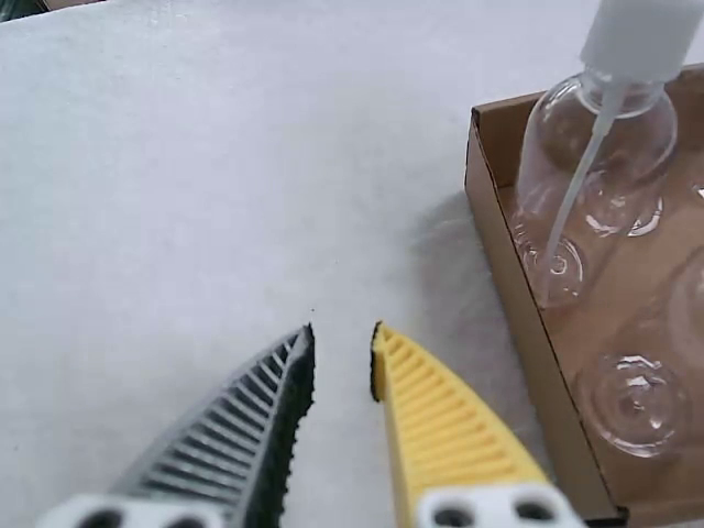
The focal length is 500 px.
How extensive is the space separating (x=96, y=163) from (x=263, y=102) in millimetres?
114

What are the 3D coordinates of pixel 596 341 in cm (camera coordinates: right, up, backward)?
(11.9, -3.7, -24.3)

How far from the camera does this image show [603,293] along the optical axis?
254mm

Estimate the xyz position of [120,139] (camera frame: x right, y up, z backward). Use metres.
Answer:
(-0.153, 0.083, -0.327)

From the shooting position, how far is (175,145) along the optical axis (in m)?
0.319

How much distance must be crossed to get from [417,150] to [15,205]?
9.84 inches

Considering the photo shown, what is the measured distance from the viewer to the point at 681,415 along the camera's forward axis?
0.223m

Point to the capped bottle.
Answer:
[594, 143]

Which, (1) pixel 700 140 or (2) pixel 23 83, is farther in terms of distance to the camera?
(2) pixel 23 83

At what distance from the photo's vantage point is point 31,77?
376mm

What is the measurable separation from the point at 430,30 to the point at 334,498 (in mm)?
307

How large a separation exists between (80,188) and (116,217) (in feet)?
0.124

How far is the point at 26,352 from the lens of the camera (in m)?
0.257

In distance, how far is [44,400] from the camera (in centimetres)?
24.6

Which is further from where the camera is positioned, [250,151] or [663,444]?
[250,151]

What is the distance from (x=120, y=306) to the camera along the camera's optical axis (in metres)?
0.264

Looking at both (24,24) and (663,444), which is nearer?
(663,444)

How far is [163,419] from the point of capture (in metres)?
0.232
